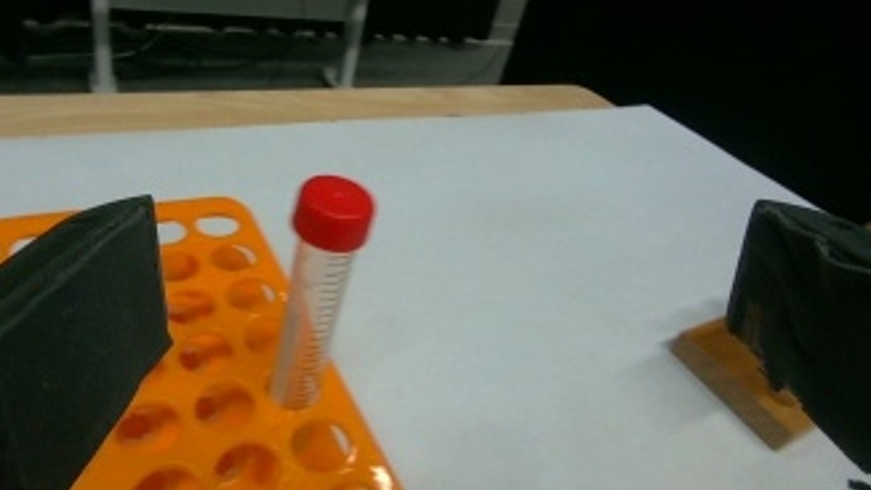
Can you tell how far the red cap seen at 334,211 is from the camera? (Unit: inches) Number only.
5.8
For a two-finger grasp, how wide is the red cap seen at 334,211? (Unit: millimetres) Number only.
19
